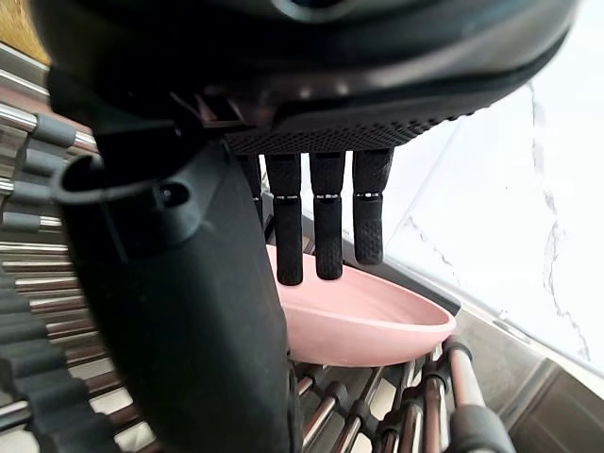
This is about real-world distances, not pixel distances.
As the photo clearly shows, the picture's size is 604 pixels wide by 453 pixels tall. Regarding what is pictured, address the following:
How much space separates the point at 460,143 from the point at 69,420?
0.446m

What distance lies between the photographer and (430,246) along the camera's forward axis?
390mm

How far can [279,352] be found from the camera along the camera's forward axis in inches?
2.65

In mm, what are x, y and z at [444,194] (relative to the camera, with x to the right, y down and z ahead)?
(186, -48, 388)

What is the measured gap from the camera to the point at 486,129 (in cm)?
37.4

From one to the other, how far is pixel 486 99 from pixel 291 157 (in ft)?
0.231

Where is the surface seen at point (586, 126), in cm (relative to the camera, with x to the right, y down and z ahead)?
(33.2, -12.4, 33.3)

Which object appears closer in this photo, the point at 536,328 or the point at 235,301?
the point at 235,301

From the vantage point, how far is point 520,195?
0.355 m

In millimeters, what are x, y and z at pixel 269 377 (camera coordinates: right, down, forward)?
(-9, 32, 62)

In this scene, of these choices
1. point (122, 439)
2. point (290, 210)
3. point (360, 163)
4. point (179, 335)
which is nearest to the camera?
point (179, 335)

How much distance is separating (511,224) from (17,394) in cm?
44.3

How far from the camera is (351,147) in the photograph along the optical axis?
82 millimetres

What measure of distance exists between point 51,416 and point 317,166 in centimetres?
12.5

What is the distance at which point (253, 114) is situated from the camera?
54mm

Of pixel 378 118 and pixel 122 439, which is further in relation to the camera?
pixel 122 439

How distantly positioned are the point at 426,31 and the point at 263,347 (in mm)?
62

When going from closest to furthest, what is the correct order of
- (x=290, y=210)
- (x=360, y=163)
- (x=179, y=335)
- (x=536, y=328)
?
(x=179, y=335) → (x=360, y=163) → (x=290, y=210) → (x=536, y=328)

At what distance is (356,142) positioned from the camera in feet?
0.256

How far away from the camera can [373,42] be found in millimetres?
40

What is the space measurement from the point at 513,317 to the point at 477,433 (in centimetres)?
36.1

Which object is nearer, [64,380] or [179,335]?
[179,335]

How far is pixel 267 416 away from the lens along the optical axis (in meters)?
0.063
